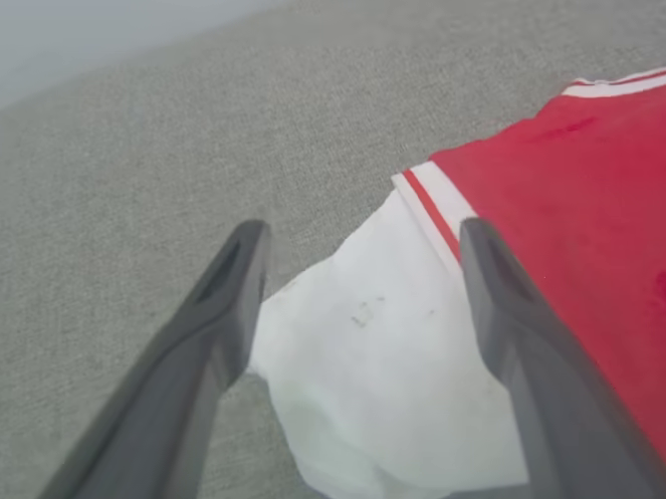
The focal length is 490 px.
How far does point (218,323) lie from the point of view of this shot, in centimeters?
Looks like 8.2 centimeters.

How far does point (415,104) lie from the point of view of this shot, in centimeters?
Looks like 22.9 centimeters.

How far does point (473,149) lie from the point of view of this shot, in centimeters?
Looks like 19.7 centimeters.

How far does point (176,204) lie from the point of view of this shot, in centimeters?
Looks like 23.6 centimeters.

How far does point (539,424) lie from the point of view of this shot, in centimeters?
Looks like 6.7 centimeters.

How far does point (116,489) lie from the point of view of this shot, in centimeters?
Looks like 6.3 centimeters.

